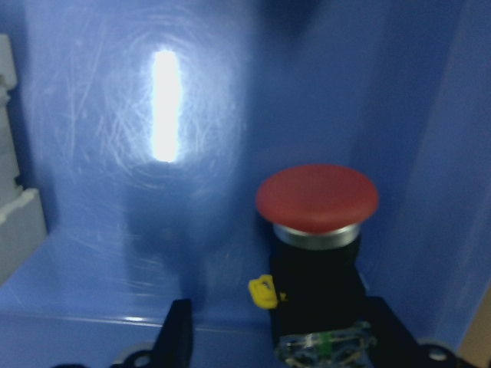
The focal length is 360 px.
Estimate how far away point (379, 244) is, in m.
0.147
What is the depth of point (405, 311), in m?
0.142
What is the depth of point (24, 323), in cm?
15.0
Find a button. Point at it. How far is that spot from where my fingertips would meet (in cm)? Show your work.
Where the fingertips would meet: at (275, 312), depth ≈ 16.0 cm
Button: at (316, 200), depth ≈ 11.3 cm
Forward = object depth - fingertip depth = 11.3 - 16.0 = -4.7 cm
Right of the fingertips ≈ 1.0 cm
Down from the fingertips ≈ -5.3 cm
Distance = sqrt(forward^2 + right^2 + down^2) = sqrt((-4.7)^2 + 1.0^2 + (-5.3)^2) = 7.2 cm
